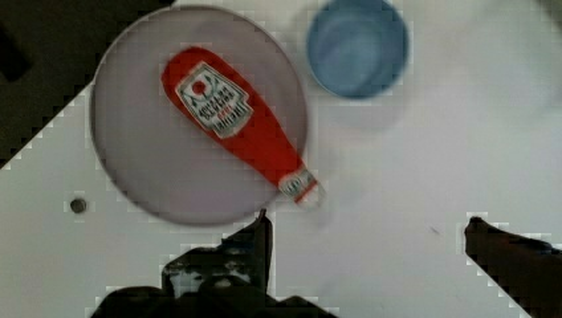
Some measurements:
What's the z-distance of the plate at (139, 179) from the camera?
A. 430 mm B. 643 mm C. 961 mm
A
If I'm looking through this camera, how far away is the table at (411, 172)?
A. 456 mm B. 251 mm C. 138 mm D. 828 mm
A
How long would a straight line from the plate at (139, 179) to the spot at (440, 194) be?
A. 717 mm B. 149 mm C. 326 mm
C
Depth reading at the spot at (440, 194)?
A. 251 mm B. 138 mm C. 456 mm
C
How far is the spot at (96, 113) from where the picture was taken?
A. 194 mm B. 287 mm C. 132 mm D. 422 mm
D
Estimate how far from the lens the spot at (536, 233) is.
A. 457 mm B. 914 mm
A
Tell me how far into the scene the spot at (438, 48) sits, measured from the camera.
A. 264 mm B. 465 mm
B
